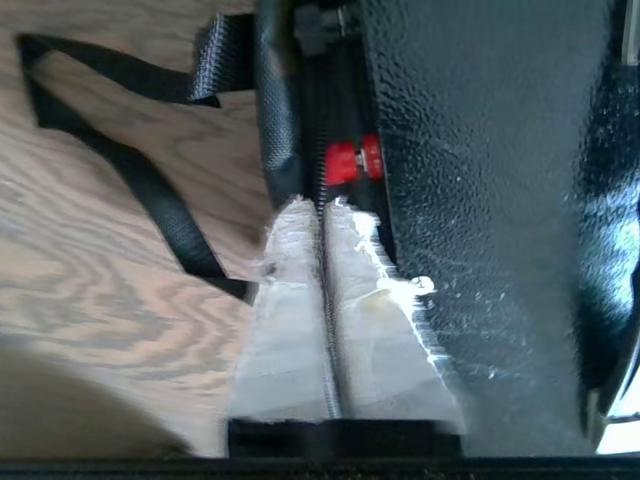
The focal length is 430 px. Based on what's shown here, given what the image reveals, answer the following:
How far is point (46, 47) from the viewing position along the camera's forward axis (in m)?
0.254

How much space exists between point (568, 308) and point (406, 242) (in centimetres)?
6.0

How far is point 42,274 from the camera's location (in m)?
0.329

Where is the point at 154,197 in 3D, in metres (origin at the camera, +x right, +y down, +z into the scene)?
(-0.118, -0.030, 0.293)

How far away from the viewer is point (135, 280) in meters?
0.331

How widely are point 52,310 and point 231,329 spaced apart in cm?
15.6

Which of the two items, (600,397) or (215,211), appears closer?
(600,397)

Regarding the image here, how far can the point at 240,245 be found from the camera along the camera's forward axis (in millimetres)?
317

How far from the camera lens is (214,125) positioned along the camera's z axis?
277 millimetres

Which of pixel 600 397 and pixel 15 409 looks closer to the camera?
pixel 600 397

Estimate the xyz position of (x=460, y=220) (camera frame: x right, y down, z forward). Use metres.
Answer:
(0.042, -0.006, 0.134)

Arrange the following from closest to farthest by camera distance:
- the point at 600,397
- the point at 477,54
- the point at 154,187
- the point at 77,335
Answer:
the point at 477,54 → the point at 600,397 → the point at 154,187 → the point at 77,335

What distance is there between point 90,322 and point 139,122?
0.185 meters

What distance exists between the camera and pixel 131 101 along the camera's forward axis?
270 millimetres

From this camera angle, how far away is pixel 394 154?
126 mm

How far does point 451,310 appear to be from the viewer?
148mm

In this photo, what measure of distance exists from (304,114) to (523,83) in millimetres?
61
